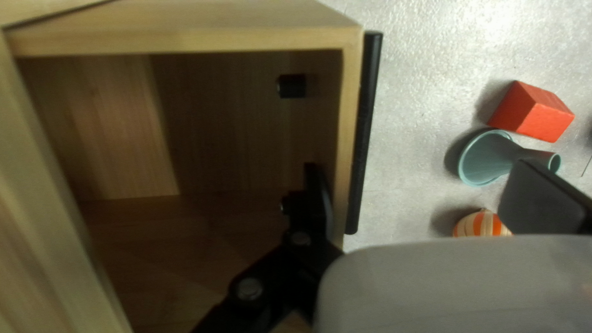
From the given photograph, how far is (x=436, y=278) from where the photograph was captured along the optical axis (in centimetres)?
7.4

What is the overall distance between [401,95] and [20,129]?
0.239 m

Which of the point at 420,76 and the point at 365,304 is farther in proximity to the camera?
the point at 420,76

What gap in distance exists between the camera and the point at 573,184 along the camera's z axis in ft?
1.063

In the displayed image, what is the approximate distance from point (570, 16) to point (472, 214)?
0.173 m

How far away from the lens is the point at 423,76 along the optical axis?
255 mm

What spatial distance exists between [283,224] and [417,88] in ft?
0.484

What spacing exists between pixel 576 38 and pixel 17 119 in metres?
0.339

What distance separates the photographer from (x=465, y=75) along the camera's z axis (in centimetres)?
25.7

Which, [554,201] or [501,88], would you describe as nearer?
[554,201]

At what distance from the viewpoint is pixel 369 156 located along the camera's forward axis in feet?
0.943

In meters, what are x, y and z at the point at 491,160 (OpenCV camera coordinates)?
(0.168, -0.007, 0.283)

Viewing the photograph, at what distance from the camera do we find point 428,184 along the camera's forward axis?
309mm

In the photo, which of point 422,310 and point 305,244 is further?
point 305,244

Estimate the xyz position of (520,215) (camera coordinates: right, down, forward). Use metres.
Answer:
(0.097, 0.020, 0.142)

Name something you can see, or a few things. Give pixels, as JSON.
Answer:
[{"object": "drawer", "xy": [349, 105]}, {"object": "black handle", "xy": [368, 105]}]

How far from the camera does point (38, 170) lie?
0.094 meters

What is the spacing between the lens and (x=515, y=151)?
0.266 meters
